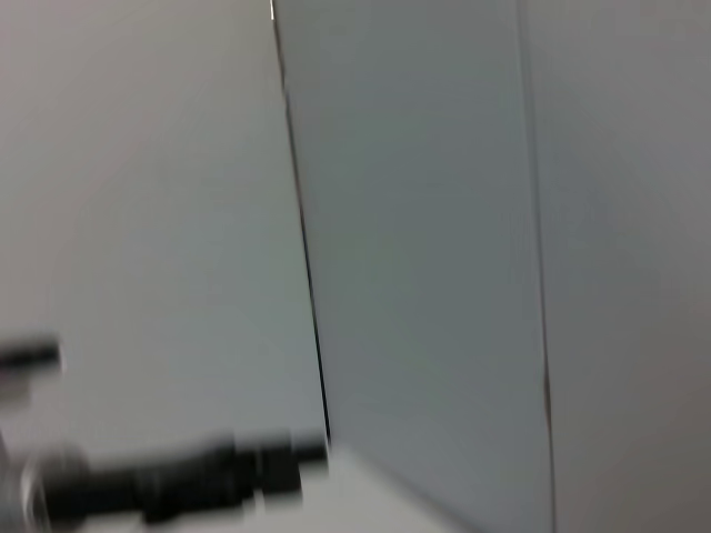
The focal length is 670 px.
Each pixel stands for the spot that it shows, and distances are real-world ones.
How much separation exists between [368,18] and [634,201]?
323mm

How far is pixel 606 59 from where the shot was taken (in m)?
0.431

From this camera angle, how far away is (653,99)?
0.409m

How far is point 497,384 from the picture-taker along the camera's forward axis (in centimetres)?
58.9

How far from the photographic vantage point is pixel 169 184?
74.7cm

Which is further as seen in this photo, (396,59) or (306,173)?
(306,173)

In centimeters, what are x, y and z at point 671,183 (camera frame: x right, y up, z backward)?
(18.6, 5.1, -41.0)

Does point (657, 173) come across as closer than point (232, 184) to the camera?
Yes

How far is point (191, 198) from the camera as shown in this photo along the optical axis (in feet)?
2.498

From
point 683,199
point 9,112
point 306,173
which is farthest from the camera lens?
point 306,173

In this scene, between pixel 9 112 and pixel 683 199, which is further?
pixel 9 112

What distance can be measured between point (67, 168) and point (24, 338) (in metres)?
0.185

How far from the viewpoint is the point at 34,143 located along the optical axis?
0.680m

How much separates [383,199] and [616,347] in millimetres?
282

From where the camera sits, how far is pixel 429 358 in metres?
0.668

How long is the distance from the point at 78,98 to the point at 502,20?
0.438 metres

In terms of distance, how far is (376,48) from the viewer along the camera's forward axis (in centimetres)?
63.1

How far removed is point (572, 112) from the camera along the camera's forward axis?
460 mm

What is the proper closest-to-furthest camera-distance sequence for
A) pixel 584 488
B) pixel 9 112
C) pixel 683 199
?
pixel 683 199
pixel 584 488
pixel 9 112

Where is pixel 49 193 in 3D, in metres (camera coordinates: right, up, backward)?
(-0.321, 0.076, -0.695)

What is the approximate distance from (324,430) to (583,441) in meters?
0.458

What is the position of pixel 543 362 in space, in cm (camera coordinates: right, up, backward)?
(14.3, -7.5, -53.5)

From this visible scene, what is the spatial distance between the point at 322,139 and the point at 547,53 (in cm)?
32.8
